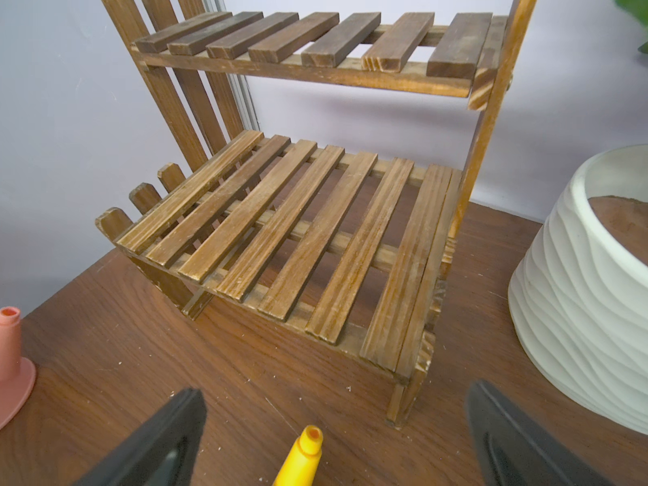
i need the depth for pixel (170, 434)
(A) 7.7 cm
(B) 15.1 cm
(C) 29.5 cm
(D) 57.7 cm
A
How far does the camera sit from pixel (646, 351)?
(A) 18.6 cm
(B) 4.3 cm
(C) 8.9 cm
A
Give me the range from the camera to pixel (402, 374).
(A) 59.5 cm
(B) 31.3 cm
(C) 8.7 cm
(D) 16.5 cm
D
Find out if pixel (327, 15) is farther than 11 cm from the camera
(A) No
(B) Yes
B
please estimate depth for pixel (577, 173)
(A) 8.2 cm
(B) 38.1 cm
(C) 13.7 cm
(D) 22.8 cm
D
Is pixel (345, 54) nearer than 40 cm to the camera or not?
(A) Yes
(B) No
A
